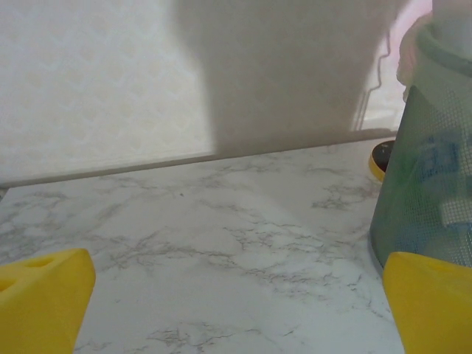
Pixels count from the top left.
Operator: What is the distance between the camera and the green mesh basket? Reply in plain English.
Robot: Roughly 0.285 metres from the viewpoint.
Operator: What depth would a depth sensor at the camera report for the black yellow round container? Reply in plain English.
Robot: Roughly 0.562 metres.
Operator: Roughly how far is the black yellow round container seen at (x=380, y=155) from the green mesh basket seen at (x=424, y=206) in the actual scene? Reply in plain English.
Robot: Just about 0.301 metres.
